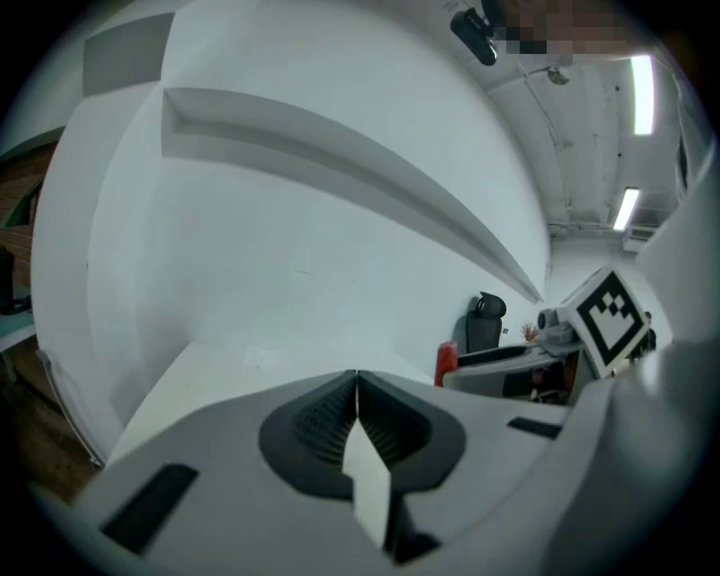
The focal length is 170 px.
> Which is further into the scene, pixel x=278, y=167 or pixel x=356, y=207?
Pixel x=356, y=207.
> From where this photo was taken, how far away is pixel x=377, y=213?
Its depth is about 24.6 inches.
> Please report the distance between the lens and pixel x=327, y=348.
It's roughly 23.9 inches from the lens.
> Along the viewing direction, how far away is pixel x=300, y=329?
Roughly 21.7 inches.
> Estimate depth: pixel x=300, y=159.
Estimated at 18.4 inches.
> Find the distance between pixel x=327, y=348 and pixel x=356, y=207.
roughly 20.8 inches
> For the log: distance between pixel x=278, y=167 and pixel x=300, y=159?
Somewhere around 3.2 inches.
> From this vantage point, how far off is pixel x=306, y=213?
20.0 inches.
